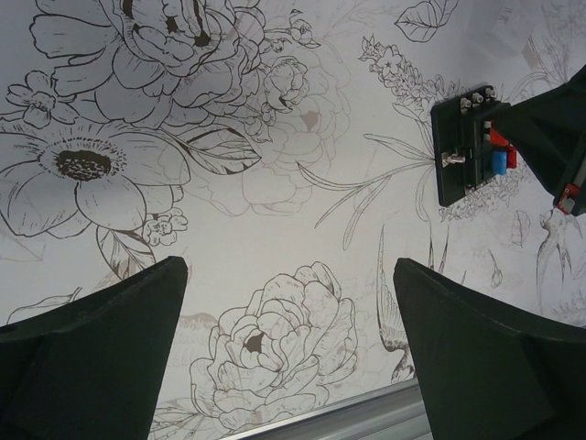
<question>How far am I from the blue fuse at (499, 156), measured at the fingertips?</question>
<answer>23.2 centimetres</answer>
